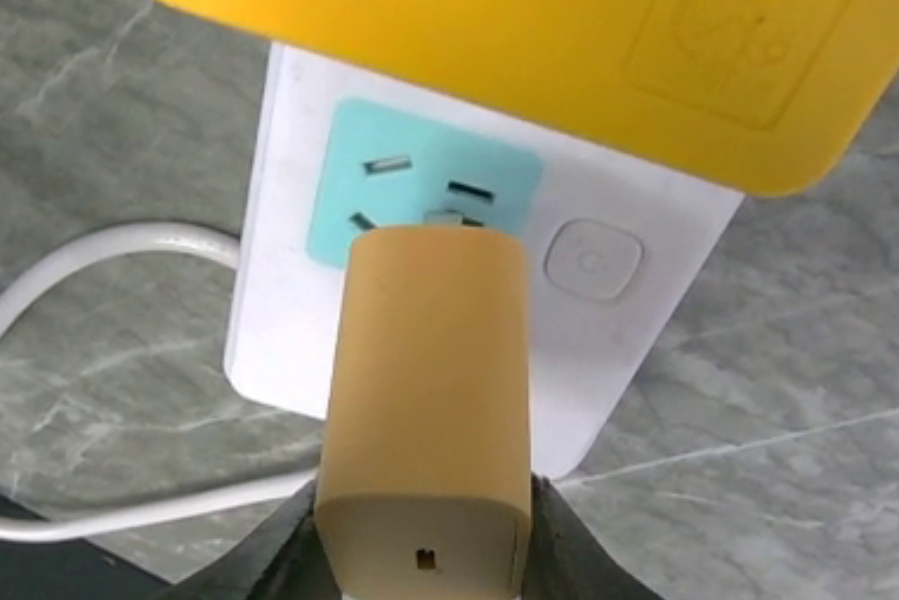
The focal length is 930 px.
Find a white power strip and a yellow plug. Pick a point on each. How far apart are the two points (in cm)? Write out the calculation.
White power strip: pixel (621, 230), depth ~ 15.4 cm
Yellow plug: pixel (423, 501), depth ~ 11.3 cm
Difference in the image plane ~ 5.0 cm
Depth difference = 15.4 - 11.3 = 4.1 cm
Straight-line distance = sqrt(difference in the image plane**2 + depth difference**2) = sqrt(5.0**2 + 4.1**2) = 6.5 cm
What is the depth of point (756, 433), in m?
0.233
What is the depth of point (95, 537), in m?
0.317
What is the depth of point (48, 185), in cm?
20.9
